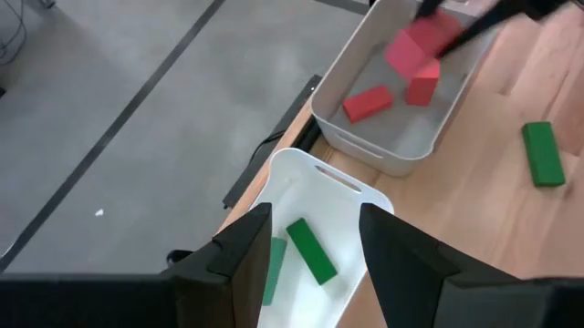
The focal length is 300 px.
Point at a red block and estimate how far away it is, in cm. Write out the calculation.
Location: (371, 100)
Opposite edges: (346, 112), (391, 94)
Size in the image = sqrt((391 - 346)^2 + (112 - 94)^2) = 48 px
Real size ≈ 6.2 cm
Distance = focal length * real size / size in the image = 300 * 6.2 / 48 = 38.8 cm
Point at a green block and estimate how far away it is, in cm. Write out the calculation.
Location: (323, 270)
Opposite edges: (294, 223), (328, 279)
Size in the image = sqrt((328 - 294)^2 + (279 - 223)^2) = 66 px
Real size ≈ 7.2 cm
Distance = focal length * real size / size in the image = 300 * 7.2 / 66 = 32.7 cm
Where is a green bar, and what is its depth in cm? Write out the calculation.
Location: (278, 242)
Opposite edges: (270, 304), (279, 238)
Size in the image = sqrt((279 - 270)^2 + (304 - 238)^2) = 67 px
Real size ≈ 7.3 cm
Distance = focal length * real size / size in the image = 300 * 7.3 / 67 = 32.7 cm
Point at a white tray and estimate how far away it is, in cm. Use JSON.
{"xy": [307, 195], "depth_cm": 37.0}
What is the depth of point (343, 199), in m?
0.352
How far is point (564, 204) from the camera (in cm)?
31.0
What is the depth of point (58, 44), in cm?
191.4
